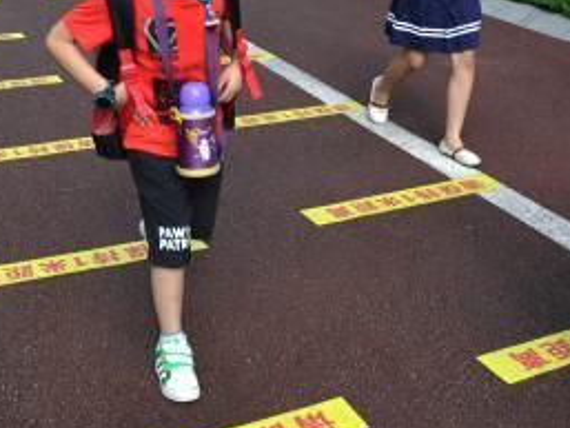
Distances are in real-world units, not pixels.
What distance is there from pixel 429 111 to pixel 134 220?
7.94ft

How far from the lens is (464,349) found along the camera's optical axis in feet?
11.8

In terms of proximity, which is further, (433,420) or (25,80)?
(25,80)

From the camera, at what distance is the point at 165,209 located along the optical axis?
10.2 ft

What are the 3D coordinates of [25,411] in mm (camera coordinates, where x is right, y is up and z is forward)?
(-841, -639, 3226)

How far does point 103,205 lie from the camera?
489 centimetres

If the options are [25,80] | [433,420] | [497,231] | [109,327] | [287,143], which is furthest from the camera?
[25,80]

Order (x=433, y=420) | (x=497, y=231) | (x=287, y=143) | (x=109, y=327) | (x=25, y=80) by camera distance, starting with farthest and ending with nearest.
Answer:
(x=25, y=80) → (x=287, y=143) → (x=497, y=231) → (x=109, y=327) → (x=433, y=420)

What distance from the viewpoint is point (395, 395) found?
10.9 feet

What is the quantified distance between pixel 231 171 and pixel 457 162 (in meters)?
1.26

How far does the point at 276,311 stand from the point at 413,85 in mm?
3436

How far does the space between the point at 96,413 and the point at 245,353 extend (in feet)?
1.97

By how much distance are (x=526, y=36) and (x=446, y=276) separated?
4.89m

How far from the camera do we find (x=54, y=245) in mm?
4454

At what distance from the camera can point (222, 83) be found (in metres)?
3.09

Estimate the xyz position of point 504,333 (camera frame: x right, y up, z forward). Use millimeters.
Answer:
(836, -454, 3696)

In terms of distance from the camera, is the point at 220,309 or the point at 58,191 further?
the point at 58,191

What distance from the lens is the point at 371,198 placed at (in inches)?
195

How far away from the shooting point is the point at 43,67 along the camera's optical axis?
24.3 ft

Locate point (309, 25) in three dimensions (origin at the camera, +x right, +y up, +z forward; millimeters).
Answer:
(227, 1732, 8861)

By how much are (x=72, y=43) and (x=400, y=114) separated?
3.60 m

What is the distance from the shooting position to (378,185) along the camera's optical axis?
511 centimetres

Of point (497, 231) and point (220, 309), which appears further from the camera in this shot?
point (497, 231)
